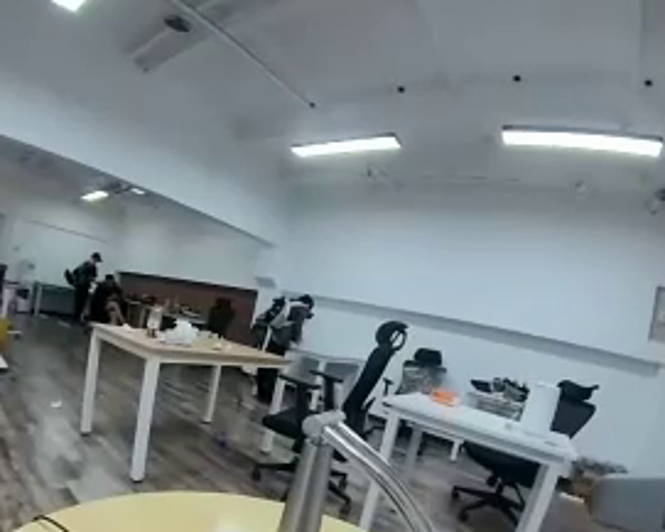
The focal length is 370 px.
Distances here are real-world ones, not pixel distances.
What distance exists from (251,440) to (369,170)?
138.79 inches

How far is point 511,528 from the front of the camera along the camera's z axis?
197.9 centimetres

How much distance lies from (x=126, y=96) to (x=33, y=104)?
1017mm

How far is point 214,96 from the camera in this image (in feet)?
14.28

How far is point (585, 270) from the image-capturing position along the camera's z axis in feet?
12.04

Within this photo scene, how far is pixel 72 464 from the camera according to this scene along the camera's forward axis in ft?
5.11

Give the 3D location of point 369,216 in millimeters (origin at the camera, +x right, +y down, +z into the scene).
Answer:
(508, -684, 5233)

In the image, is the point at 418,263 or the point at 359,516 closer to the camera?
the point at 359,516

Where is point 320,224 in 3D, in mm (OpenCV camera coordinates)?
(-178, -626, 5615)

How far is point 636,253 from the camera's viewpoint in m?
3.43

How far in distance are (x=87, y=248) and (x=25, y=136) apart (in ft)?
8.56

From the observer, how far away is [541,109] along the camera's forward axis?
3254 millimetres

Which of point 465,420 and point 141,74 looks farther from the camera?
point 141,74

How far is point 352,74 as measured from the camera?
3663mm

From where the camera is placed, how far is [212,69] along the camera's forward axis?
152.46 inches

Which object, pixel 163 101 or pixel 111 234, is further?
pixel 111 234

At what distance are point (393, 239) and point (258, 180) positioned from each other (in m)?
2.09

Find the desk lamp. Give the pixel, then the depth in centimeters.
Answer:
(307, 474), 21.6 centimeters
